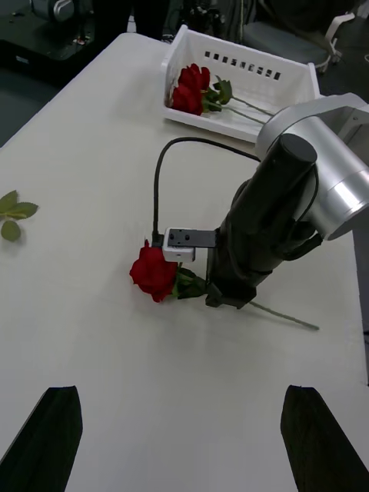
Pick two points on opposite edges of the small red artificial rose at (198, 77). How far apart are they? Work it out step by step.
Actual span: about 7.1 cm
Opposite edges: (181, 72), (209, 81)
Apparent span = sqrt((209 - 181)^2 + (81 - 72)^2) = 29 px
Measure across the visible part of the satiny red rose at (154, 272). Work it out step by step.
Actual span: about 6.4 cm
Opposite edges: (138, 259), (172, 287)
Apparent span = sqrt((172 - 138)^2 + (287 - 259)^2) = 44 px
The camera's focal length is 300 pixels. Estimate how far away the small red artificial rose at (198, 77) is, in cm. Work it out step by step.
Distance from the camera = focal length * actual span / apparent span = 300 * 7.1 / 29 = 73.4 cm
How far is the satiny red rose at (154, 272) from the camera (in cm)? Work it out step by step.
Distance from the camera = focal length * actual span / apparent span = 300 * 6.4 / 44 = 43.6 cm
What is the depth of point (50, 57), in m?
1.834
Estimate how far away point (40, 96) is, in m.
1.940
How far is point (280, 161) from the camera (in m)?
0.237
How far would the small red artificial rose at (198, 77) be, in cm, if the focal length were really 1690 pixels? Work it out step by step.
Distance from the camera = focal length * actual span / apparent span = 1690 * 7.1 / 29 = 413.8 cm
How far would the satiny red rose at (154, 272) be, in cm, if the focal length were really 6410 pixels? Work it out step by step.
Distance from the camera = focal length * actual span / apparent span = 6410 * 6.4 / 44 = 932.4 cm
